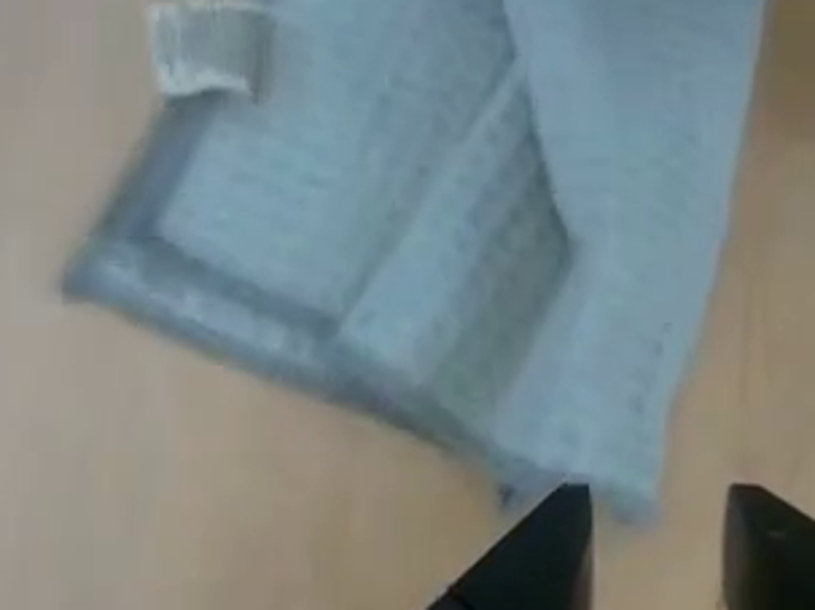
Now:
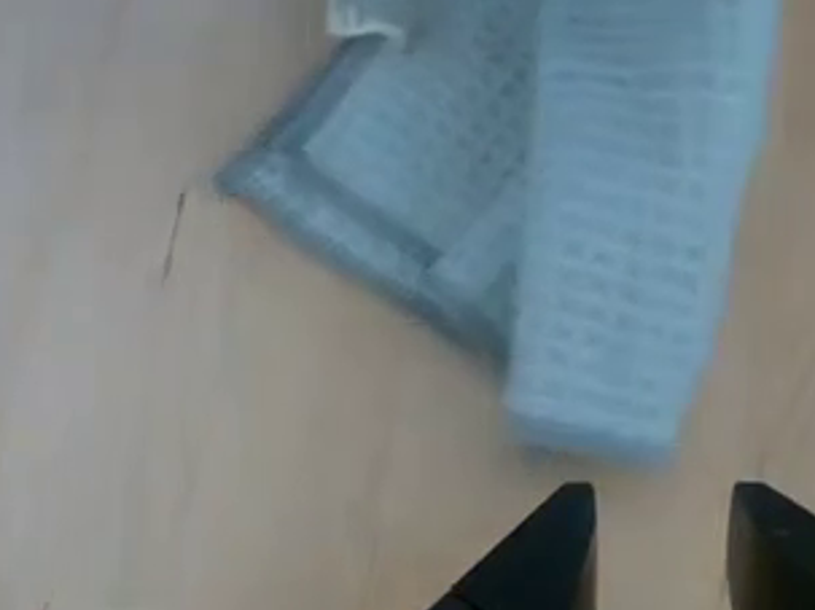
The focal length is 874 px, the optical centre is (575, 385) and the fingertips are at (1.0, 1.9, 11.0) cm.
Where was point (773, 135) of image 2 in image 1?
[751, 145]
